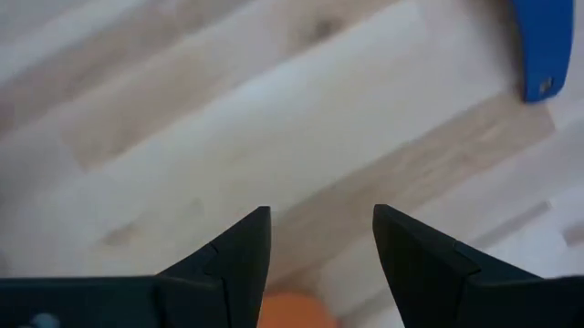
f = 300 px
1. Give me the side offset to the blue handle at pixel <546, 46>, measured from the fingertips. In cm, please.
right 15.6
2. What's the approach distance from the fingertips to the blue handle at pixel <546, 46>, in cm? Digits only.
11.3
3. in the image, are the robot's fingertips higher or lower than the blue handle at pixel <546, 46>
lower
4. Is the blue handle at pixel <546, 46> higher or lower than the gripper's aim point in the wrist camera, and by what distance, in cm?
up 6.5
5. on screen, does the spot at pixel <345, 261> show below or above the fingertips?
below
